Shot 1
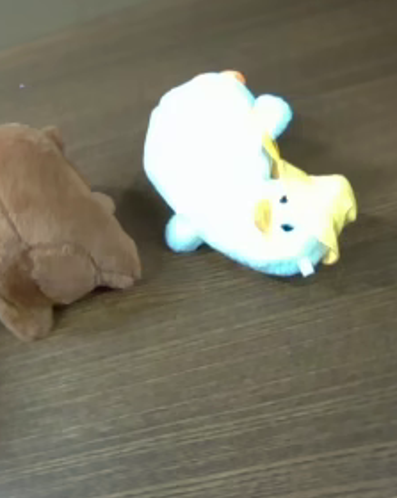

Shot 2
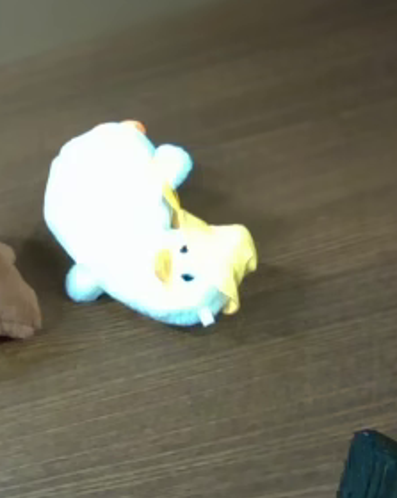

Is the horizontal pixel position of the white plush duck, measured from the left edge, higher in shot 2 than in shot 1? No.
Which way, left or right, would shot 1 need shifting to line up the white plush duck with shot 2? Left.
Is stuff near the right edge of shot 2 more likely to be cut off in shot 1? Yes.
